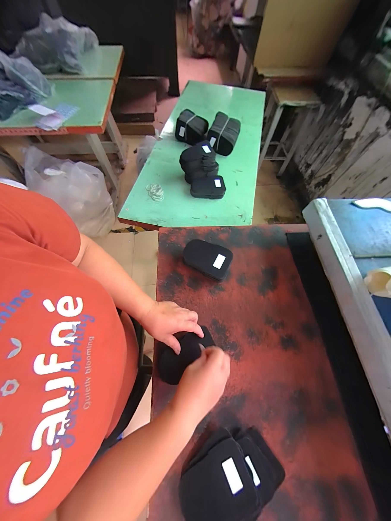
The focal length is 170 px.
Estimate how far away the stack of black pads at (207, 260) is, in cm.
49.9
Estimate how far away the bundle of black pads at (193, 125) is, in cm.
85.0
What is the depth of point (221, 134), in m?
0.792
